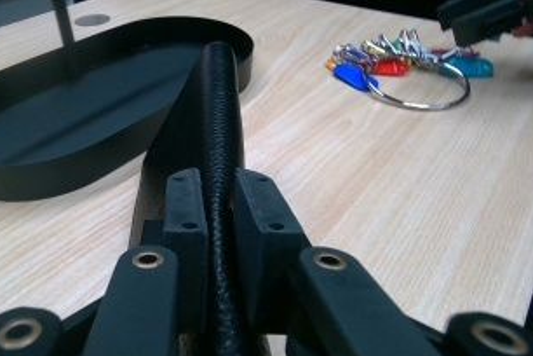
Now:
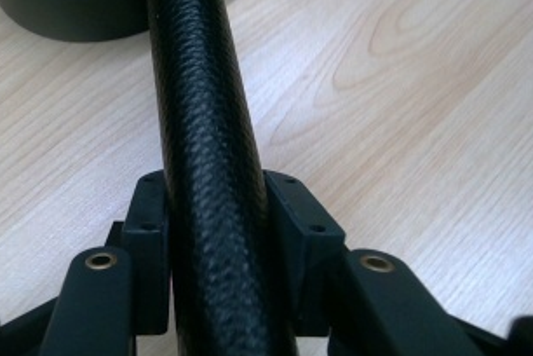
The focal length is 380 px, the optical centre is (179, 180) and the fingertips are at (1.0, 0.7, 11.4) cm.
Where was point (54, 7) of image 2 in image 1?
[2, 173]
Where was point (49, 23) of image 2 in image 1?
out of view
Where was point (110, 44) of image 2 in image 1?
[40, 202]
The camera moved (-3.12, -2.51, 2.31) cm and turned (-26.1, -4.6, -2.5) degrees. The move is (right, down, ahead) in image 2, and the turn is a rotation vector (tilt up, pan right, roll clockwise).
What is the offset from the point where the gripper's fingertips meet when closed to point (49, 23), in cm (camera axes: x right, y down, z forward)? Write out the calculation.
Same point in image 1: out of view, so can't triangulate
Estimated depth ≈ 20.5 cm
Right of the camera = (x − centre x) × depth ÷ focal length = (49 − 179) × 20.5 ÷ 380 = -7.0 cm
Down from the camera = (y − centre y) × depth ÷ focal length = (23 − 180) × 20.5 ÷ 380 = -8.5 cm
Offset = (right, down, depth) − fingertips = (-7.0, -8.5, 20.5) − (1.0, 0.7, 11.4) = (-8.0, -9.2, 9.1) cm
Would the fingertips close on that exact spot? no
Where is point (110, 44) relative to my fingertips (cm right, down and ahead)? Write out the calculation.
Same point in image 1: (40, 202)
Lens distortion: small
With the camera's turn undone = (40, 202) rotated by (26.1, 4.6, 2.5) degrees = (67, 16)
Disparity in x = 67 − 110 = -43 px
Pixels from centre = 67 − 179 = -112 px
Depth = (focal length × move right − pixels from centre × move ahead) ÷ disparity = (380 × (-3.12) − (-112) × 2.31) ÷ (-43) = (-1185.6 − (-258.72)) ÷ (-43) = -926.88 ÷ (-43) = 21.6 cm
Right of the camera = (x − centre x) × depth ÷ focal length = (110 − 179) × 21.6 ÷ 380 = -3.9 cm
Down from the camera = (y − centre y) × depth ÷ focal length = (44 − 180) × 21.6 ÷ 380 = -7.7 cm
Offset = (right, down, depth) − fingertips = (-3.9, -7.7, 21.6) − (1.0, 0.7, 11.4) = (-4.9, -8.4, 10.2) cm
Would the fingertips close on that exact spot? no
